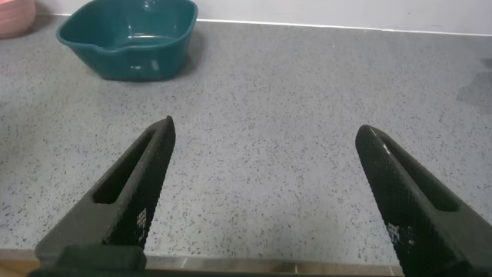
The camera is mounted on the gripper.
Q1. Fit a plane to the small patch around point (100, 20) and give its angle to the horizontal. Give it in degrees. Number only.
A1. 74

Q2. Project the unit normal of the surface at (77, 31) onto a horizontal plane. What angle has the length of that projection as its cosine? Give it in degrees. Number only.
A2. 19

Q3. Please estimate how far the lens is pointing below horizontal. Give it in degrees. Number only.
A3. 47

